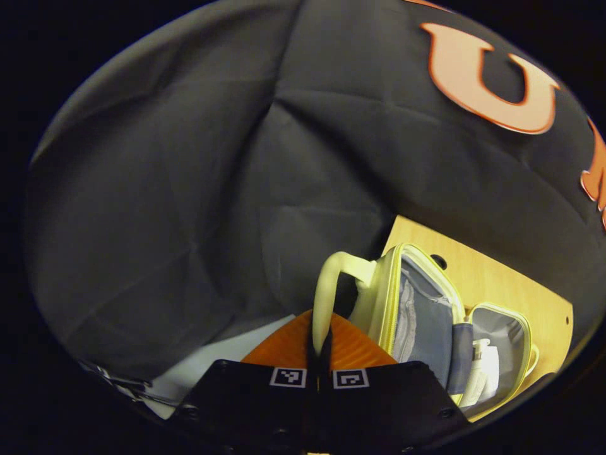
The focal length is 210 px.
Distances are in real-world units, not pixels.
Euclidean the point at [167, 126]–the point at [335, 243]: 56.9 centimetres.
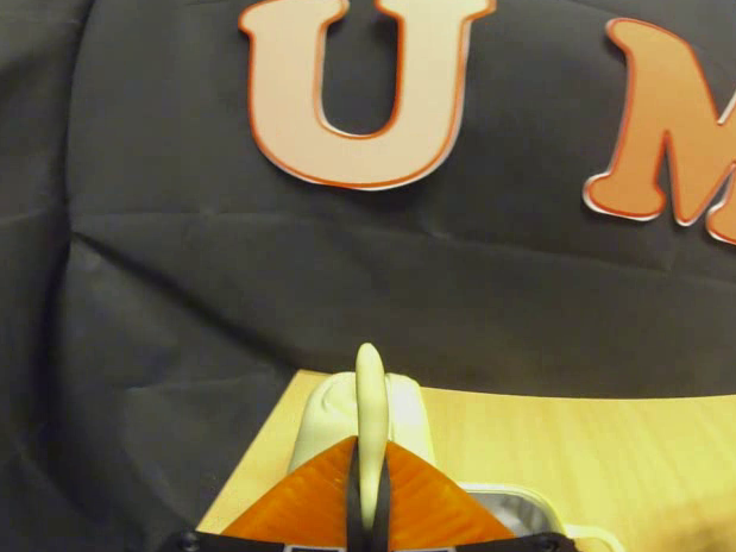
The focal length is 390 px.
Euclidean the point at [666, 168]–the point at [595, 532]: 58.9 centimetres.
